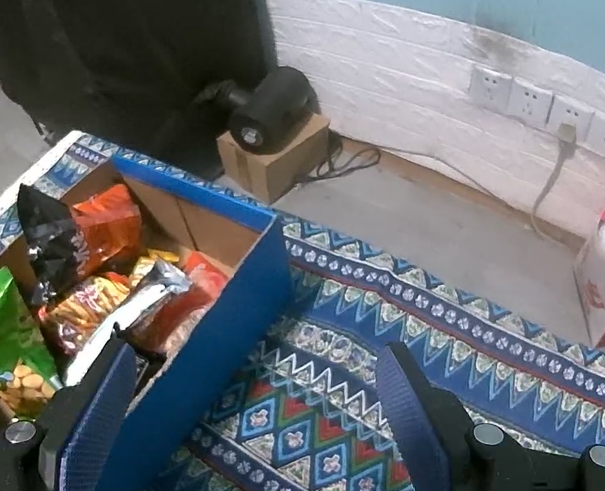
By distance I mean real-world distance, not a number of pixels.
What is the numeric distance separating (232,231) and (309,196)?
0.643 meters

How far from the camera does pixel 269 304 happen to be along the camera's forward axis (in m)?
0.369

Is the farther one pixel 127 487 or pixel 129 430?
pixel 127 487

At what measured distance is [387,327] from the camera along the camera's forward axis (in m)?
0.371

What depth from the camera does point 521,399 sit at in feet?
1.069

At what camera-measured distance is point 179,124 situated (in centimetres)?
88.9

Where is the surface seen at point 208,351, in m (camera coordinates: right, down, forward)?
(-0.067, 0.077, 0.300)

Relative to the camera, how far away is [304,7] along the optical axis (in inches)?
33.67

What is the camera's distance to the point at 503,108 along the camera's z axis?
2.456 feet

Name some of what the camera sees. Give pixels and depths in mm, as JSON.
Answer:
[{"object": "box", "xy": [206, 347], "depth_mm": 295}]

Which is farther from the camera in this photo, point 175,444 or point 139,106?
point 139,106

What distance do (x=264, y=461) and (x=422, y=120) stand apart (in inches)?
31.63

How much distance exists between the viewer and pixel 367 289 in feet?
1.280

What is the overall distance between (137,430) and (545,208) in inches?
35.49

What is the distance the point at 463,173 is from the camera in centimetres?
93.1

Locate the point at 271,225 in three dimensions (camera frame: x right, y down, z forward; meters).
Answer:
(-0.023, -0.015, 0.322)

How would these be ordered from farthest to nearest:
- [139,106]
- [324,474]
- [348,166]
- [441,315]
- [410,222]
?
[348,166]
[410,222]
[139,106]
[441,315]
[324,474]

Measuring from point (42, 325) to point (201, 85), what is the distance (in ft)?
2.325
